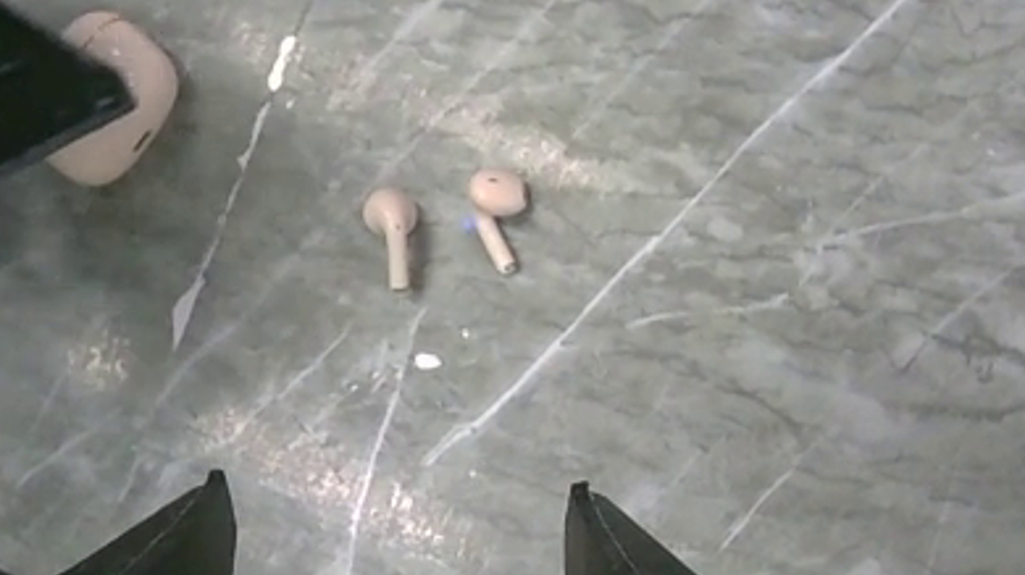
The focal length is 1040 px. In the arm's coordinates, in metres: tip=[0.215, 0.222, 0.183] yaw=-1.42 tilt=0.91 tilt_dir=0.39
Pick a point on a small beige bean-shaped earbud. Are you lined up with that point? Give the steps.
Small beige bean-shaped earbud: pixel (498, 192)
Where the gripper would land, going straight down: (592, 446)
Offset right in the picture ~ -0.027 m
Offset up in the picture ~ 0.077 m
Picture right, in the arm's axes = (cos(yaw), sin(yaw)) = (cos(-1.42), sin(-1.42)) = (0.150, -0.989)
Picture up, in the arm's axes = (-sin(yaw), cos(yaw)) = (0.989, 0.150)
Move = offset right * picture right + offset up * picture up = -0.027 * (0.150, -0.989) + 0.077 * (0.989, 0.150) = (0.072, 0.038) m
Target = tip + move = (0.215, 0.222) + (0.072, 0.038) = (0.287, 0.260) m
Length of the move = sqrt(0.072**2 + 0.038**2) = 0.081 m
Lined up (within 0.02 m)? 0.081 >= 0.02, so no
